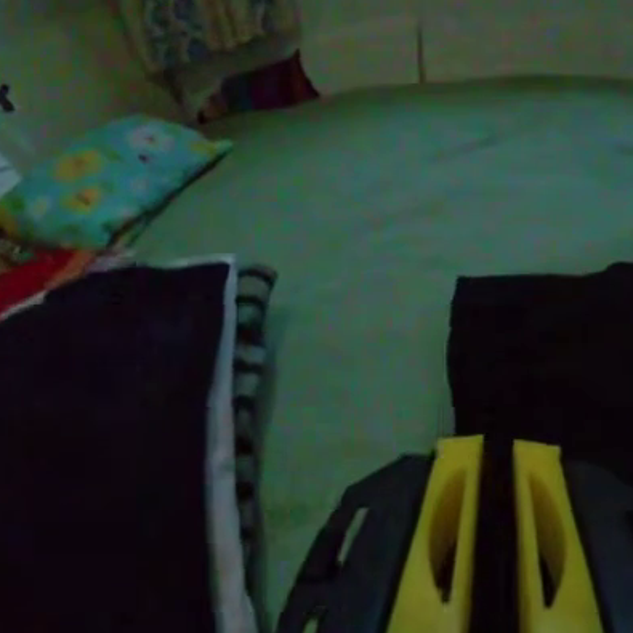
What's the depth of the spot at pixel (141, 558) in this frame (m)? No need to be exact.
~0.32 metres
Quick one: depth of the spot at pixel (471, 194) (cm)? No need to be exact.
~78 centimetres
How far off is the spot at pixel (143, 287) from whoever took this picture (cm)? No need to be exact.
~48 centimetres
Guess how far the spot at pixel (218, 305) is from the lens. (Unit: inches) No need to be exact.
~19 inches
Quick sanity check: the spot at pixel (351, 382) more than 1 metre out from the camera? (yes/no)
no
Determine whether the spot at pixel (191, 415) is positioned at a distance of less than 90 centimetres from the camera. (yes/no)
yes
